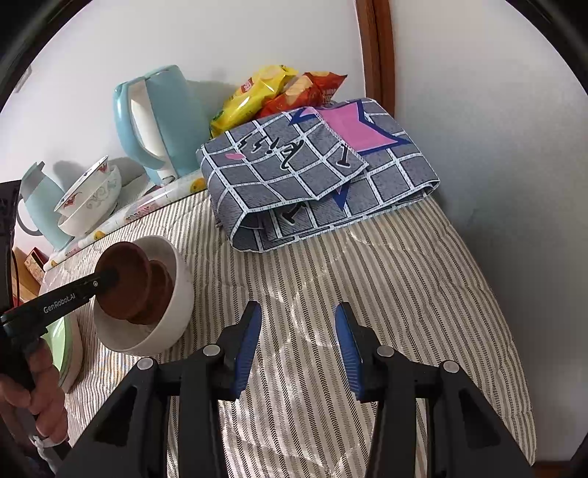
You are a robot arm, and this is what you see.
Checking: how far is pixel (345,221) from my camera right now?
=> 24 cm or so.
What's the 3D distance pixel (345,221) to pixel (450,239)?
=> Just about 12 cm.
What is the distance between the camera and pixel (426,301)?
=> Roughly 18 cm.
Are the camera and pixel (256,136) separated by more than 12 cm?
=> Yes
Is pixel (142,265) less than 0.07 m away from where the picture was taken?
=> No
